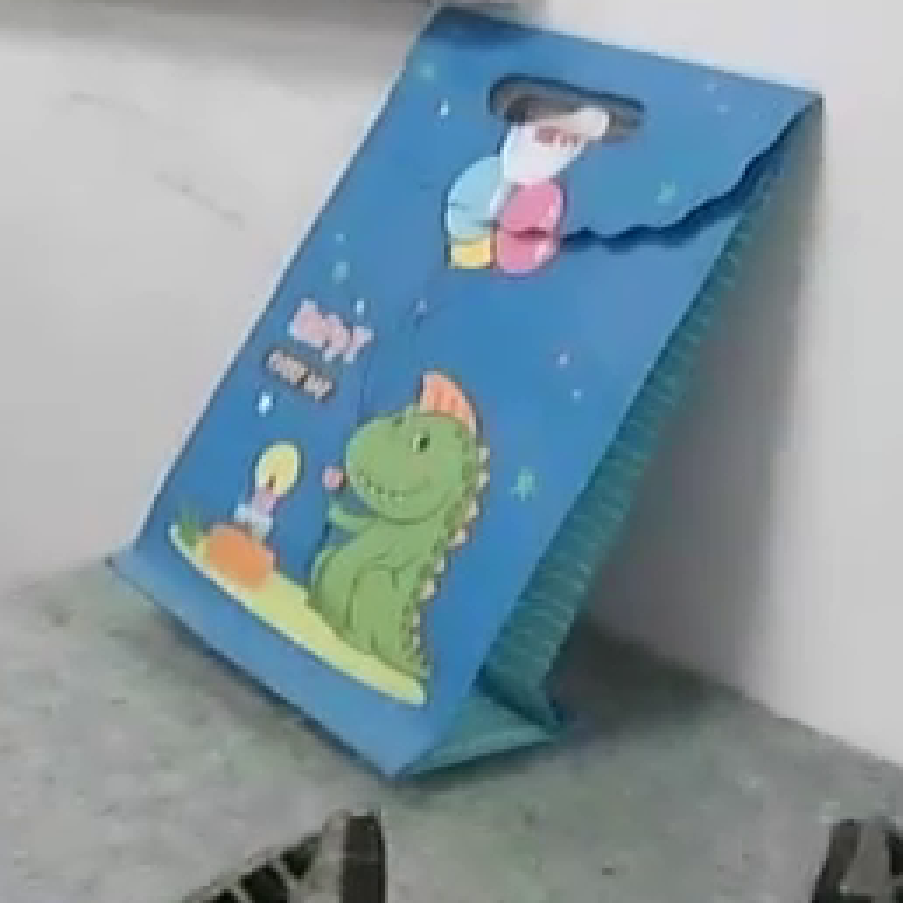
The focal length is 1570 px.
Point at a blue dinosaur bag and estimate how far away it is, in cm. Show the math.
Pixel: (460, 379)
Opposite edges: (306, 711), (591, 41)
Size in pixels = sqrt((591 - 306)^2 + (711 - 41)^2) = 728 px
Actual size ≈ 26.7 cm
Distance = focal length * actual size / size in pixels = 1570 * 26.7 / 728 = 57.6 cm
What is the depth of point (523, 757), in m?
0.543
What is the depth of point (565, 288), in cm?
54.8
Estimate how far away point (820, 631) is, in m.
0.569
